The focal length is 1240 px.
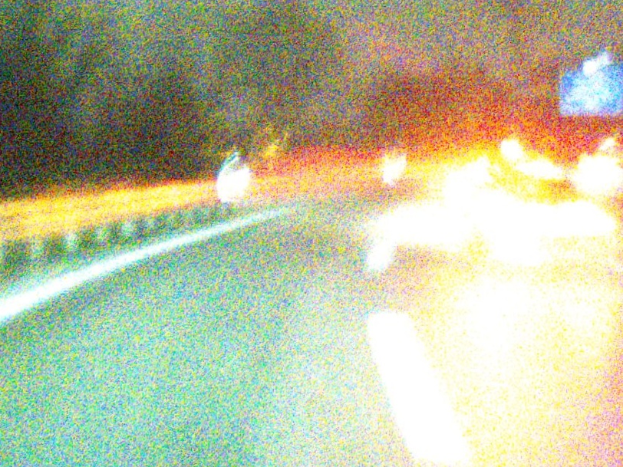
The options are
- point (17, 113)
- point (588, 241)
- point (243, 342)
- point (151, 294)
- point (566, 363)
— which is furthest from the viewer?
point (17, 113)

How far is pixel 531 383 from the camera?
888cm

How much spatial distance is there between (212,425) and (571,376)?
3.15 metres

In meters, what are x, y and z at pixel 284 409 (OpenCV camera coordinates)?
(-0.17, 1.05, 7.84)

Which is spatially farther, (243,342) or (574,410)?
(243,342)

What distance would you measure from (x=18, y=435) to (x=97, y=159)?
2844cm

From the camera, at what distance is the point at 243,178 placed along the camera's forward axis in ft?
118

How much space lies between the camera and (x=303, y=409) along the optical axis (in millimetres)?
7849

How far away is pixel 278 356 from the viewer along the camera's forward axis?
9850mm

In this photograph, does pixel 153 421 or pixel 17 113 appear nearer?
pixel 153 421

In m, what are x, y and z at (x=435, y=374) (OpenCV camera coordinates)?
(0.92, 0.99, 9.26)

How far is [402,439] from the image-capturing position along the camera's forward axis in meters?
7.14

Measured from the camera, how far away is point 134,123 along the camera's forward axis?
4302 cm

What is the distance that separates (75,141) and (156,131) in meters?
9.23

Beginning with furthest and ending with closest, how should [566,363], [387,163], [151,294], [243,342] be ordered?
[387,163]
[151,294]
[243,342]
[566,363]

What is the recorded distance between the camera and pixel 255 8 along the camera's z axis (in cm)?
6387

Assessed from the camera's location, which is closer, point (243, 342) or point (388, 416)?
point (388, 416)

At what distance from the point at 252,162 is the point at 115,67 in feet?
23.3

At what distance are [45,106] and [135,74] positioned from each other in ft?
40.4

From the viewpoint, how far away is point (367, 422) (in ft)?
24.5

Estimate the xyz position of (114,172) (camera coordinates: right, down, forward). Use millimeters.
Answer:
(-6536, -1915, 41036)

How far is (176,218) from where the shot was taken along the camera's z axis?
28.5 metres

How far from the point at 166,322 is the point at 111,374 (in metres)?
2.88
